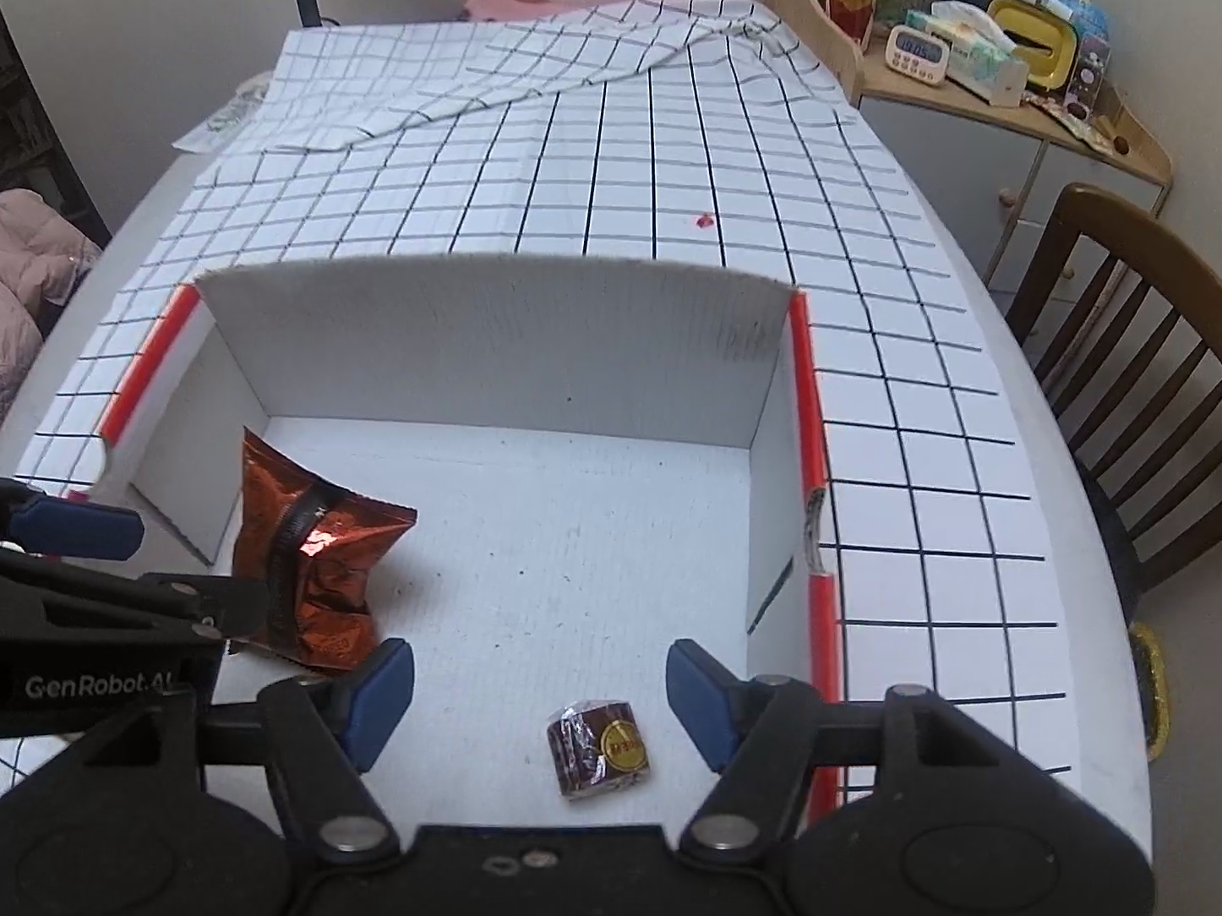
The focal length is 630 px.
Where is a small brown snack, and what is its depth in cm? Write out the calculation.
Pixel: (595, 740)
Edge pixels: (553, 756), (639, 734)
Apparent span = sqrt((639 - 553)^2 + (756 - 734)^2) = 89 px
Real span: about 3.3 cm
Depth = focal length * real span / apparent span = 630 * 3.3 / 89 = 23.4 cm
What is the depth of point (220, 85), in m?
0.77
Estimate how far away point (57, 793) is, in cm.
5.1
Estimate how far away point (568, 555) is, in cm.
28.9
